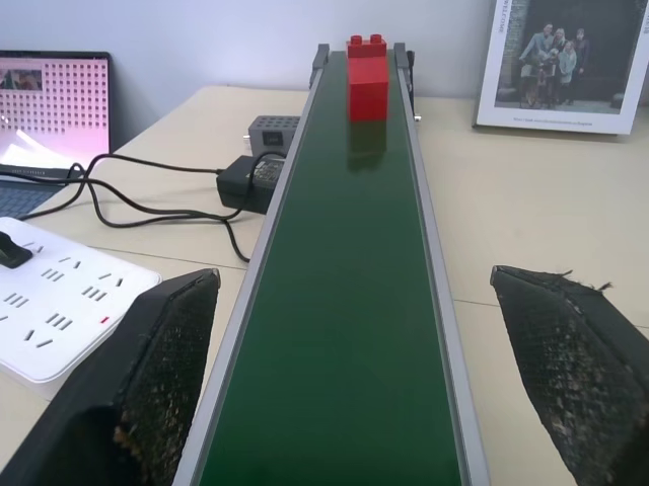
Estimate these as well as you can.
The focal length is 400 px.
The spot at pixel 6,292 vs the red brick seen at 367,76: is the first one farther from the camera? No.
